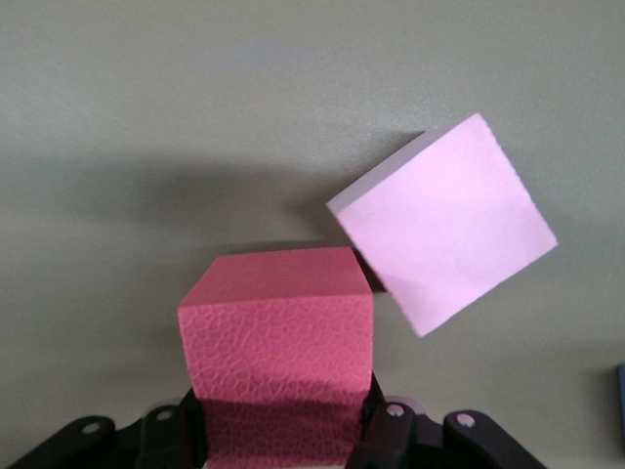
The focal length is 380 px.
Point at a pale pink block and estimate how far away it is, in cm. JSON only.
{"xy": [443, 219], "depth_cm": 13.7}
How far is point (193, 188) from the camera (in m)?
0.193
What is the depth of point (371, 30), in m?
0.184
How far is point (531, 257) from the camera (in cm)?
13.9
